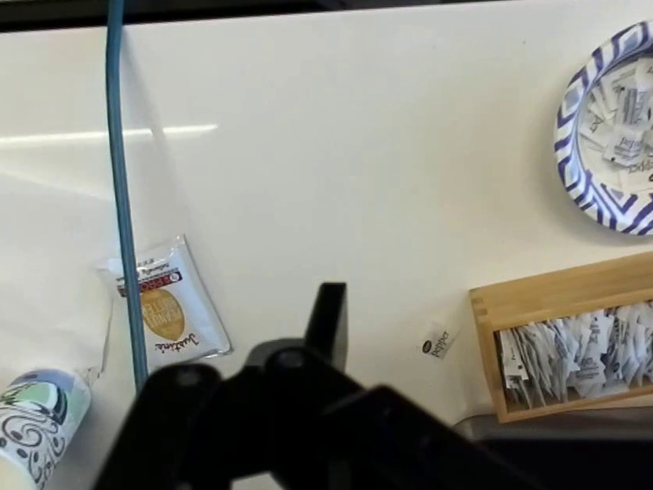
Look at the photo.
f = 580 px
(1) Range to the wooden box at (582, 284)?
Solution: roughly 16.4 in
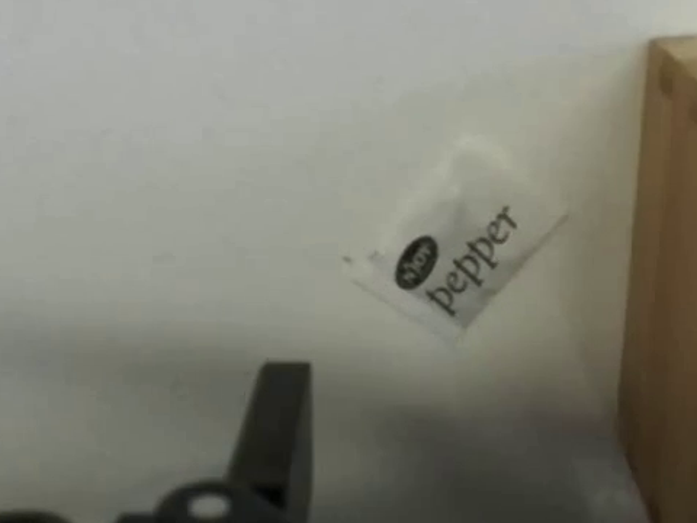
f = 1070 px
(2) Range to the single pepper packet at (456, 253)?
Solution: roughly 8.5 in
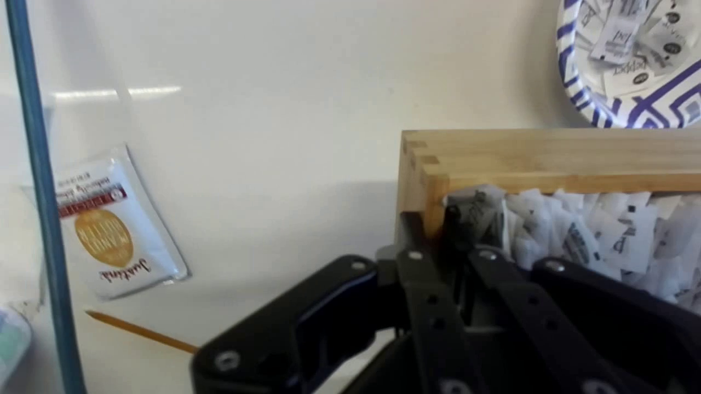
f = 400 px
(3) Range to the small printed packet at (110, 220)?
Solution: roughly 11.3 in
